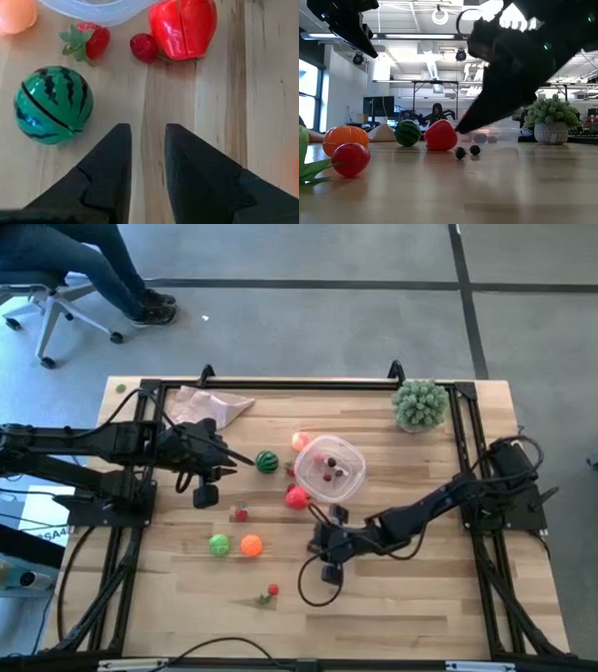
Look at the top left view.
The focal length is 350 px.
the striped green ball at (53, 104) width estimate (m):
0.06
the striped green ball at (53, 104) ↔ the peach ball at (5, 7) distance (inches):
5
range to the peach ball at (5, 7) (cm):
31
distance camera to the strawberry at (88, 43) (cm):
31
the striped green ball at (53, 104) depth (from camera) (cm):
25
